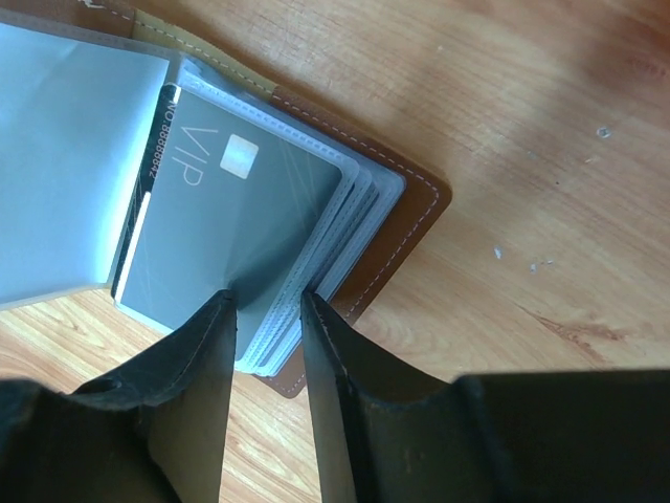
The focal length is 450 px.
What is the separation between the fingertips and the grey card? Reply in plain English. About 3.7 centimeters straight-line.
